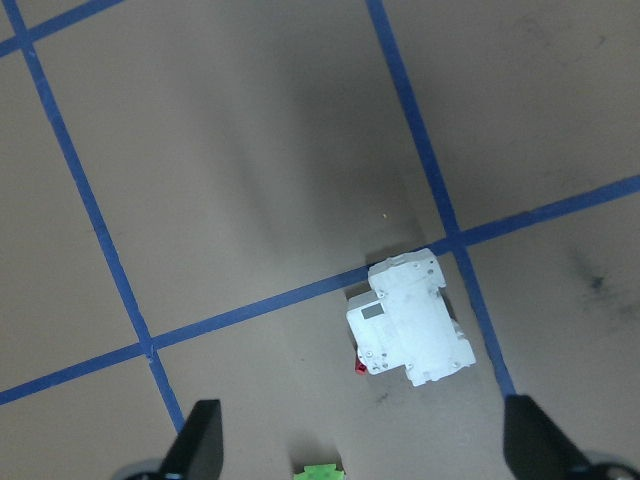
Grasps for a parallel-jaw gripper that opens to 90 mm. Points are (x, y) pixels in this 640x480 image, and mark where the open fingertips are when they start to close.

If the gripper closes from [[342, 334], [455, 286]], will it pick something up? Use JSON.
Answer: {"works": true}

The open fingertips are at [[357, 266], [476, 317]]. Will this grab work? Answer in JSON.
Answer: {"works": true}

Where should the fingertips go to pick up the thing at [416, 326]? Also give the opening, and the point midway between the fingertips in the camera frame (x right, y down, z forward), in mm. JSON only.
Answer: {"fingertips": [[340, 337], [459, 293]], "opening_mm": 87, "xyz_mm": [50, 54, 317]}

